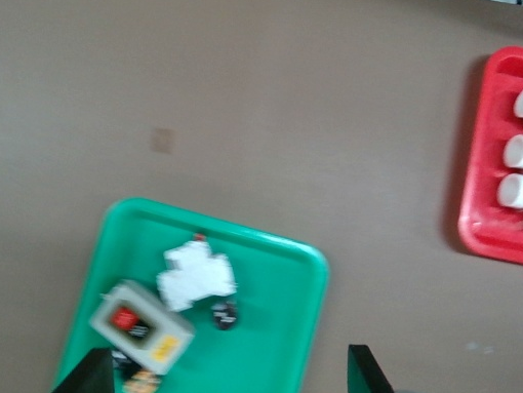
Q1. gripper pushed 66 cm where it points... still short of the green tray at x=230, y=391?
Options: Yes | No
A1. No

Q2. Please say if the green tray at x=230, y=391 is on the left or right of the tool.
Options: right | left
A2. left

Q3. For the green tray at x=230, y=391, give the up-or-down offset from the gripper's boresight in the wrist image.
Options: down by 19.0 cm | up by 19.0 cm
A3. down by 19.0 cm

